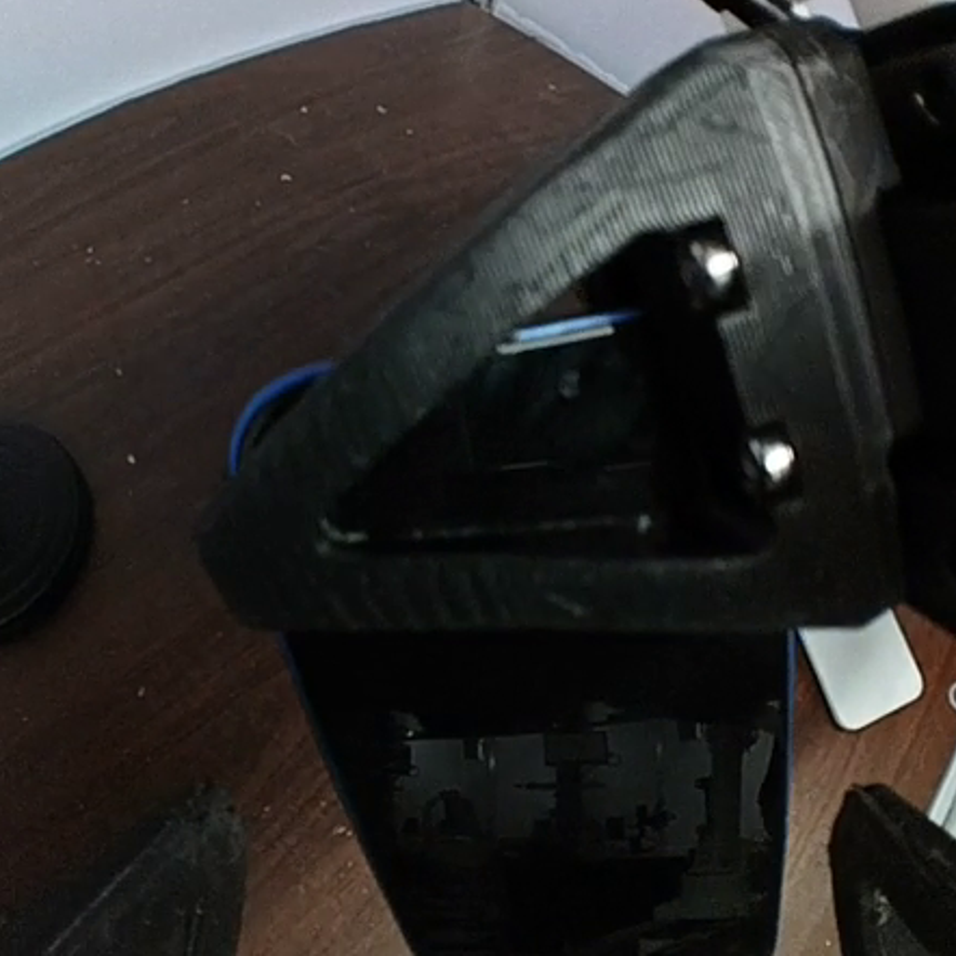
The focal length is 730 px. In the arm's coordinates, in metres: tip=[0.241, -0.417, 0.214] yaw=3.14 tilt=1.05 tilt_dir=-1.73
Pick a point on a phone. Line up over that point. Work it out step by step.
Phone: pixel (567, 829)
Spot straight below the gripper: (512, 844)
Offset right in the image ≈ 0.008 m
Offset up in the image ≈ 0.002 m
Image right, in the arm's axes = (cos(yaw), sin(yaw)) = (cos(3.14), sin(3.14)) = (-1.000, 0.002)
Image up, in the arm's axes = (-sin(yaw), cos(yaw)) = (-0.002, -1.000)
Move = offset right * image right + offset up * image up = 0.008 * (-1.000, 0.002) + 0.002 * (-0.002, -1.000) = (-0.008, -0.002) m
Goal = tip + move = (0.241, -0.417) + (-0.008, -0.002) = (0.233, -0.419) m
Distance to move = sqrt((-0.008)^2 + (-0.002)^2) = 0.008 m
Already lined up (within 0.02 m)? 0.008 < 0.02, so yes
